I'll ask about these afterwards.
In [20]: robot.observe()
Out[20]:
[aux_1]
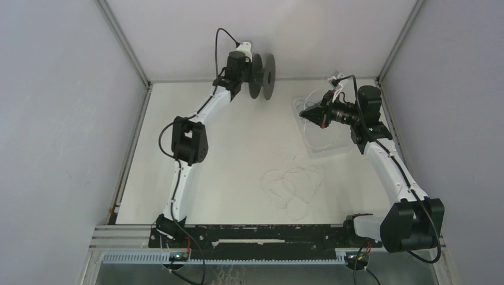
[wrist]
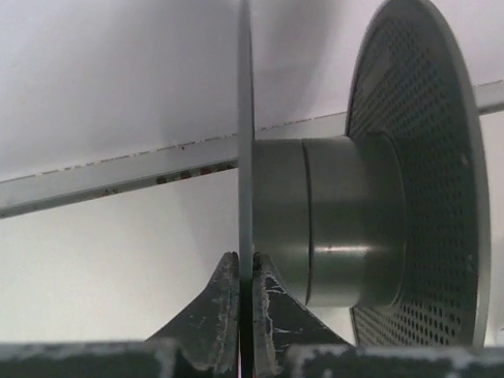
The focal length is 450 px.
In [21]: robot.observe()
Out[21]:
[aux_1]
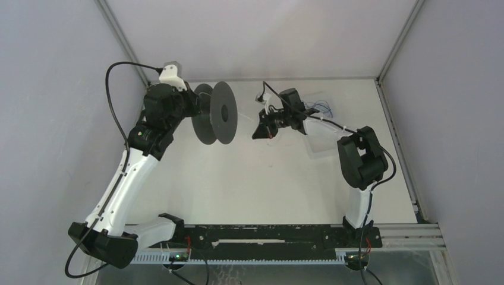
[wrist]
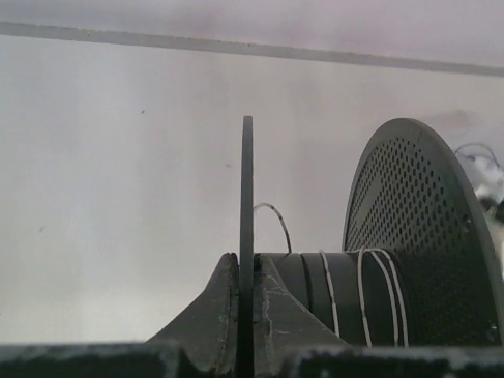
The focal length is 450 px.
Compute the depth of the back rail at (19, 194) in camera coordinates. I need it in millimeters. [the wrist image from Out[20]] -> 300 millimeters.
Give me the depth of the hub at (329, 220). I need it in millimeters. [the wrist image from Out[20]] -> 162 millimeters.
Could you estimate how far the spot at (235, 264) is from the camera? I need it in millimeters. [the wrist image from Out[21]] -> 132 millimeters.
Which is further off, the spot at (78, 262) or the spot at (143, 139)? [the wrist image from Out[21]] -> The spot at (143, 139).
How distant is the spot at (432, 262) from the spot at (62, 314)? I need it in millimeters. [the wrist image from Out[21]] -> 388 millimeters.
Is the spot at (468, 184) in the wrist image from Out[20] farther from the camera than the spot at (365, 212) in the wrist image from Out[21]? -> No.
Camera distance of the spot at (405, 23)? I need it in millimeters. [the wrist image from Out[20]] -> 167 millimeters.
